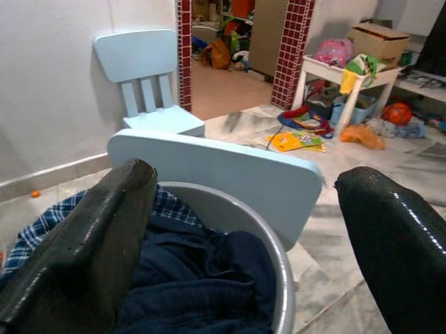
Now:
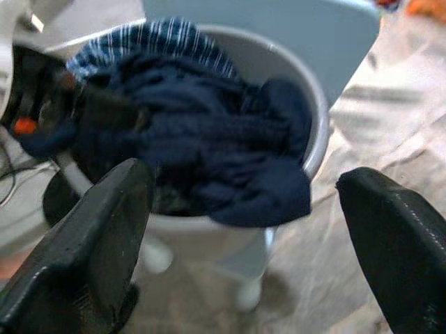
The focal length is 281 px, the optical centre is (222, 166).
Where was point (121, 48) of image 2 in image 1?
hidden
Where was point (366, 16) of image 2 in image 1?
[308, 174]
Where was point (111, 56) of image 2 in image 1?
hidden
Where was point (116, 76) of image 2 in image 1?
hidden
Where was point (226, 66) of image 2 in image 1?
[188, 217]
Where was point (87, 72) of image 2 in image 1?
hidden
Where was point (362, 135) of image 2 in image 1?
[327, 254]
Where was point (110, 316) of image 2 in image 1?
on the gripper
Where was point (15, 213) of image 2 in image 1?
out of view
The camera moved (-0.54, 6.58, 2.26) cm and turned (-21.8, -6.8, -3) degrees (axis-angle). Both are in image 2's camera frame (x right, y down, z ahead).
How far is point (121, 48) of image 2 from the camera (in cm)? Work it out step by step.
In image 1: hidden, so can't triangulate
Estimated depth: about 40.9 cm
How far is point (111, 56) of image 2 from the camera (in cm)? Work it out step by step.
In image 1: hidden, so can't triangulate
Estimated depth: about 40.0 cm
